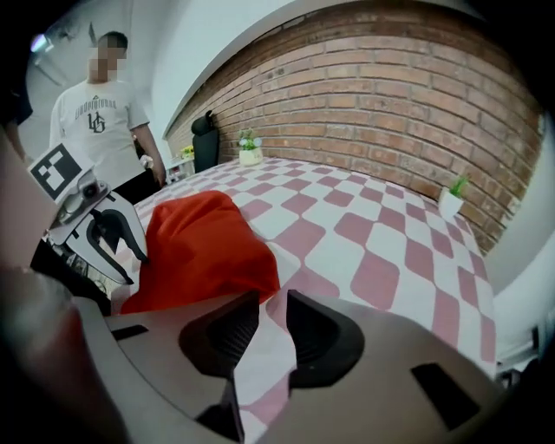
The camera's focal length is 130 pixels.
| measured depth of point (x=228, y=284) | 115 millimetres |
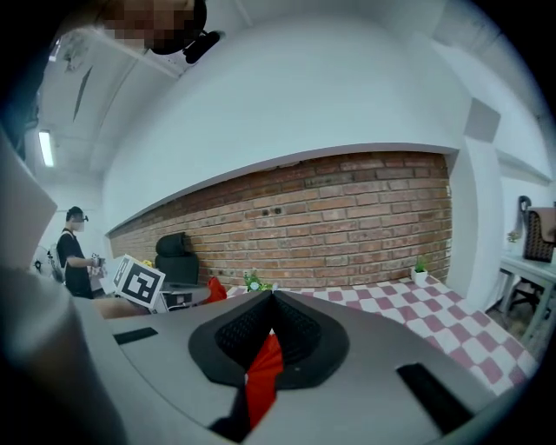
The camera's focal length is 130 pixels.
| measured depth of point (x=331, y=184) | 604 millimetres |
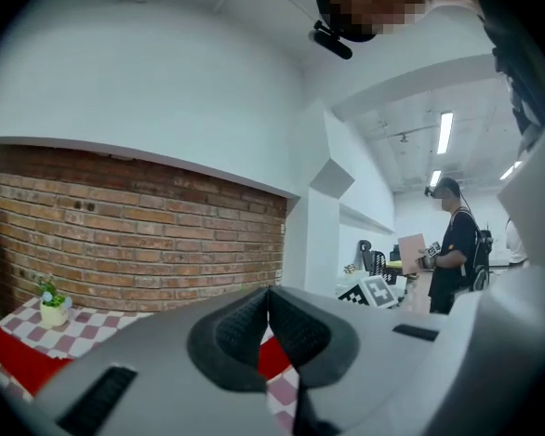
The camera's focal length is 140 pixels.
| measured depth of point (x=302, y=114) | 938 millimetres |
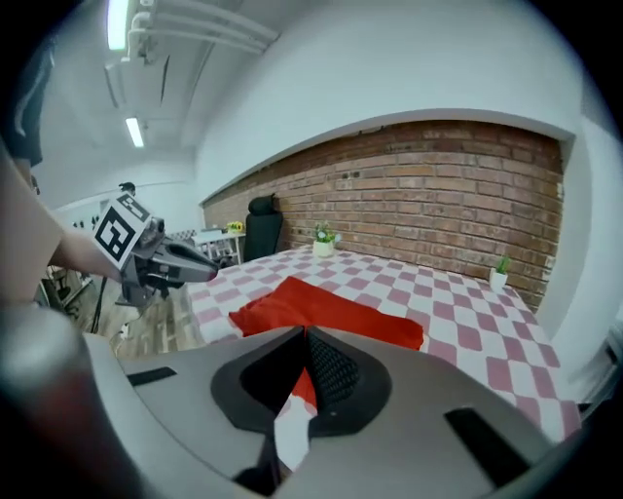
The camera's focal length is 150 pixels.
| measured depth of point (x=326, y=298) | 367 millimetres |
